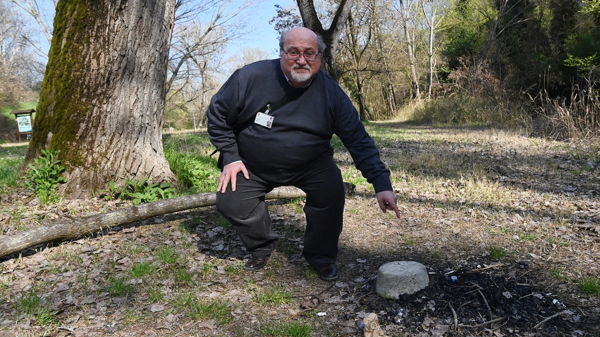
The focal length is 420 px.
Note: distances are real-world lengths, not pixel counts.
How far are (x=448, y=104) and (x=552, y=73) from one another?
14.3 feet

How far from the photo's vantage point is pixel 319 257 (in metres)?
3.44

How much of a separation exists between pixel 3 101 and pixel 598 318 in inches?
1294

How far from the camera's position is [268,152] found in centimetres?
319

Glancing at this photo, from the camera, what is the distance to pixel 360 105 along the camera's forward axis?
94.9ft

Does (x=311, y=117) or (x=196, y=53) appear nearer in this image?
(x=311, y=117)

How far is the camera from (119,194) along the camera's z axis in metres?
4.79

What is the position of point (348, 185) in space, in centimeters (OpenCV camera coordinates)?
(65, 23, 556)

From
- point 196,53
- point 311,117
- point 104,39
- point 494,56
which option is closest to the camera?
point 311,117

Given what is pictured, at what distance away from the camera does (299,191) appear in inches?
201

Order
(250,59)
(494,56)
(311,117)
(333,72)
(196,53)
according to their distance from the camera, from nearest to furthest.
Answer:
(311,117), (333,72), (494,56), (196,53), (250,59)

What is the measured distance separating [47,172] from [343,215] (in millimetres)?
3337

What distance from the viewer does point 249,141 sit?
3.23m

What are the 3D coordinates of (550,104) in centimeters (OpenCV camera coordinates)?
(658, -169, 1102)

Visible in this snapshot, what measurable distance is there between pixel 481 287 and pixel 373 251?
112cm

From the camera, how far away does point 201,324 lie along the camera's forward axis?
8.99 feet

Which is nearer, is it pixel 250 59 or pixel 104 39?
pixel 104 39

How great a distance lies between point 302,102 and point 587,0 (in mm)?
14208

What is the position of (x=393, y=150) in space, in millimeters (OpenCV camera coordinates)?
(2133, -408, 9602)

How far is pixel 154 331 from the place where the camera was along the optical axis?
8.77 feet

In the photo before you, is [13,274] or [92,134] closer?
[13,274]

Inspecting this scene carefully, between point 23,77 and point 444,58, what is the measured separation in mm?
32633

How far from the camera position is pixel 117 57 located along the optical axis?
460 centimetres
